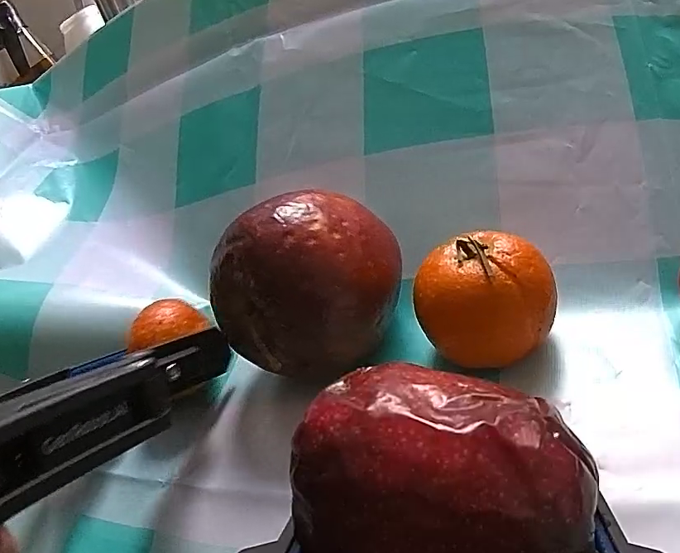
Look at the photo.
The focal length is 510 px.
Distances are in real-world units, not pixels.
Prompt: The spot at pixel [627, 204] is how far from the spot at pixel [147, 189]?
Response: 10 inches

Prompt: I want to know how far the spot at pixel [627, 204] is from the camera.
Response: 7 inches

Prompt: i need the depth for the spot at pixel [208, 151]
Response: 10 inches

